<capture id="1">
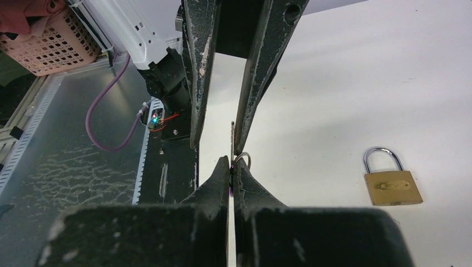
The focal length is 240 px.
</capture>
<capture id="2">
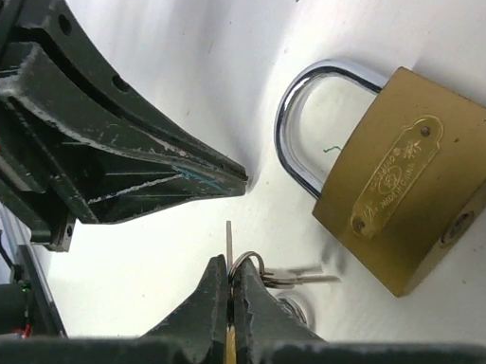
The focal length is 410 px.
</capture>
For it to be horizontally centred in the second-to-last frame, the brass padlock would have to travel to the left.
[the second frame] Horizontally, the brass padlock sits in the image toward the right.
